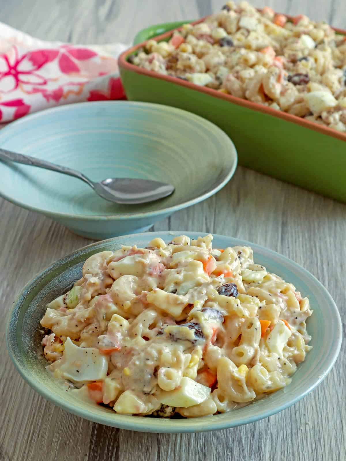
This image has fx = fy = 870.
(1) Jaw opening for the raisin at (191,327) (meters)?
Solution: Around 0.011 meters.
(2) Between the spoon bowl at (132,190) and the macaroni salad on plate at (175,330), what's closest to the camera?
Solution: The macaroni salad on plate.
(3) please estimate depth for the chopped hard-boiled egg at (82,363)
In meters, please.
Solution: Around 0.482 meters.
(4) Guess how far the raisin at (191,327) is from the lens. In meters, please.
Solution: Around 0.477 meters.
